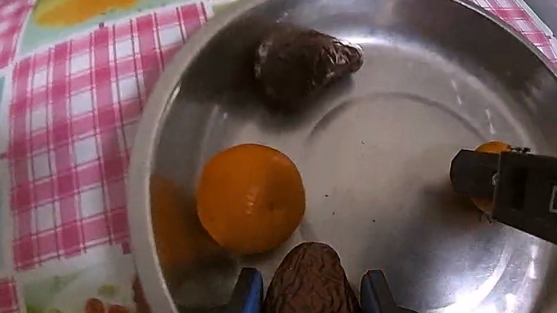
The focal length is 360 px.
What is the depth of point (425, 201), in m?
0.164
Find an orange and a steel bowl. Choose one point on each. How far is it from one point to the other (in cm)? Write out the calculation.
Orange: pixel (250, 190), depth ≈ 11.8 cm
Steel bowl: pixel (445, 80), depth ≈ 19.2 cm
Offset in the image plane ≈ 11.7 cm
Depth offset = 19.2 - 11.8 = 7.4 cm
Straight-line distance = √(offset in the image plane² + depth offset²) = √(11.7² + 7.4²) = 13.8 cm
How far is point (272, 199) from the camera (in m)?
0.120
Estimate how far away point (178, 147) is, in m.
0.132
